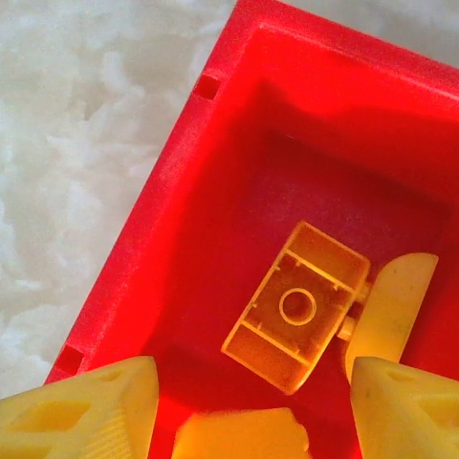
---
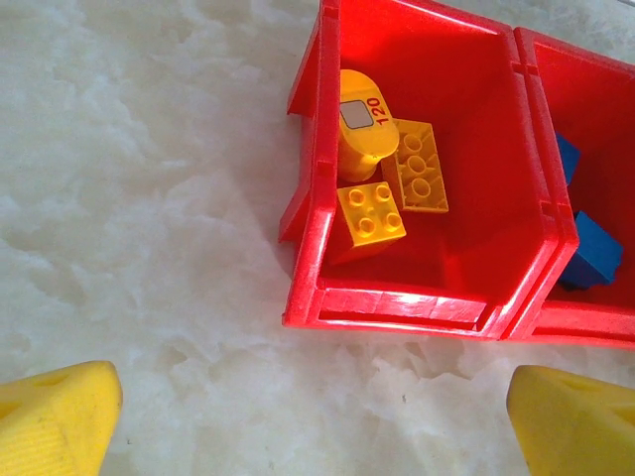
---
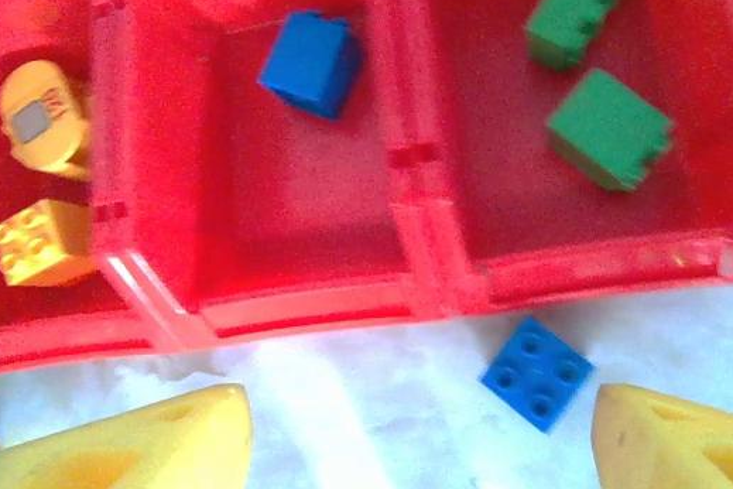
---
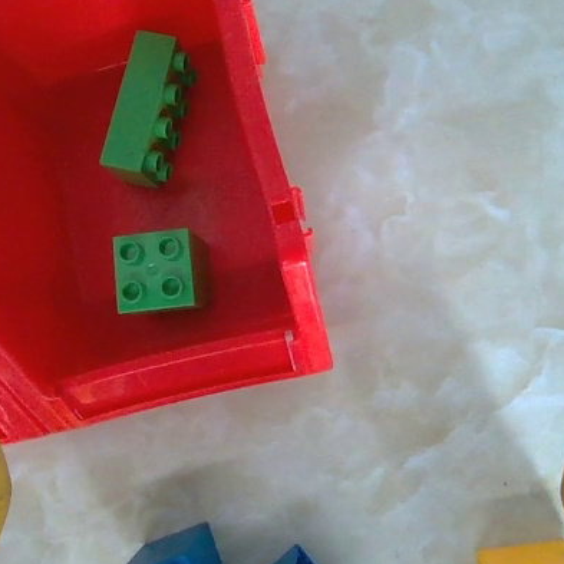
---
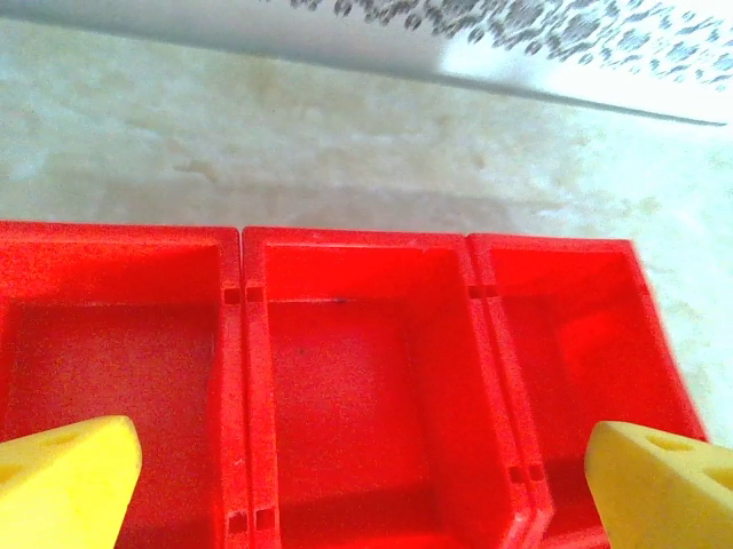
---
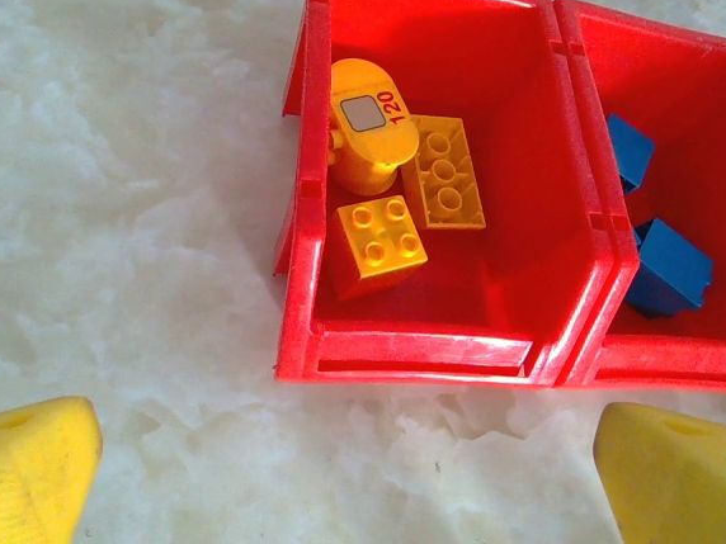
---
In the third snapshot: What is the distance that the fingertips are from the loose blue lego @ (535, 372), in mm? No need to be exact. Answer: about 127 millimetres
